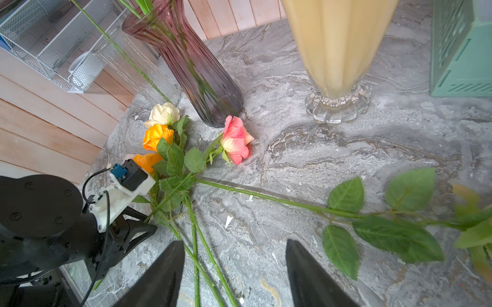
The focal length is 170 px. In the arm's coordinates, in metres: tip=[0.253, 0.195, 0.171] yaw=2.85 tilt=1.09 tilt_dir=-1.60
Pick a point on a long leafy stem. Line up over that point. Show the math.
Long leafy stem: pixel (266, 197)
Where the gripper would land: (294, 260)
Offset right in the image ≈ -0.029 m
Offset up in the image ≈ 0.079 m
Image right, in the arm's axes = (cos(yaw), sin(yaw)) = (cos(2.85), sin(2.85)) = (-0.958, 0.287)
Image up, in the arm's axes = (-sin(yaw), cos(yaw)) = (-0.287, -0.958)
Move = offset right × image right + offset up × image up = -0.029 × (-0.958, 0.287) + 0.079 × (-0.287, -0.958) = (0.005, -0.084) m
Goal = tip + move = (0.253, 0.195) + (0.005, -0.084) = (0.258, 0.111) m
Length of the move = √(0.005² + (-0.084)²) = 0.084 m
Lined up before moving (within 0.02 m)? 0.084 ≥ 0.02, so no
